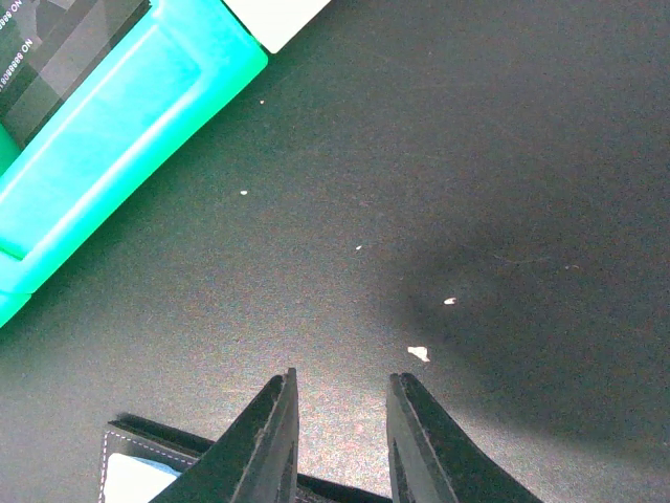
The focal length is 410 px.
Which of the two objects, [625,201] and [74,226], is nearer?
[625,201]

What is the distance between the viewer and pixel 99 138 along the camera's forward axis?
12.5 centimetres

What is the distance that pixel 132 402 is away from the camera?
163mm

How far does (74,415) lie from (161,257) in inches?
3.28

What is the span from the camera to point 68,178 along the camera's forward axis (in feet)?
0.429

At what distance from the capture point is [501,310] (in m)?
0.115

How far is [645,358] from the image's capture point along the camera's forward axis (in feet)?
0.336

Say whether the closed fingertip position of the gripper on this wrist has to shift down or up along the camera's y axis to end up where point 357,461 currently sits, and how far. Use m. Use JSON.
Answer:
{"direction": "down", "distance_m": 0.033}

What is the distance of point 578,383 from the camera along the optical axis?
10.7 cm

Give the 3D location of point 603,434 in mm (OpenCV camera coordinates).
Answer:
(71, 47, 105)

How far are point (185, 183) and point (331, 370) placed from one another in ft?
0.287

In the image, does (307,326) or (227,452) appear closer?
(227,452)

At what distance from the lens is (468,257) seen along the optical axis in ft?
0.388

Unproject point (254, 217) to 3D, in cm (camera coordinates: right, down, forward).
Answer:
(-2.7, -1.2, 14.4)

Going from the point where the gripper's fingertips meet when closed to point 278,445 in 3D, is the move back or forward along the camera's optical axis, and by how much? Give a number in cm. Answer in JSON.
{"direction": "back", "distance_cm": 2.4}

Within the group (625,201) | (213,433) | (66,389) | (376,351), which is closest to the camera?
(625,201)

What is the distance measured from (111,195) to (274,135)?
0.059m

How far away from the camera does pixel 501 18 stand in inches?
4.56

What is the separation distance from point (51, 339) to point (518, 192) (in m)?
0.197

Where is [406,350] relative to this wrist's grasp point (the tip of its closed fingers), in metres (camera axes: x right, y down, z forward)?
(0.020, -0.004, 0.029)

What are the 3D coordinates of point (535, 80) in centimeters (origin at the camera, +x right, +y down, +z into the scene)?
(5.7, -4.8, 11.2)

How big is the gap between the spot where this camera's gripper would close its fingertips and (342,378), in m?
0.037

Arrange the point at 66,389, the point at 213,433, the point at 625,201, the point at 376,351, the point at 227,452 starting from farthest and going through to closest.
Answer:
1. the point at 66,389
2. the point at 213,433
3. the point at 376,351
4. the point at 625,201
5. the point at 227,452

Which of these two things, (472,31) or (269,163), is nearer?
(472,31)

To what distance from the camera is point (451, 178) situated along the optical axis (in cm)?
12.0
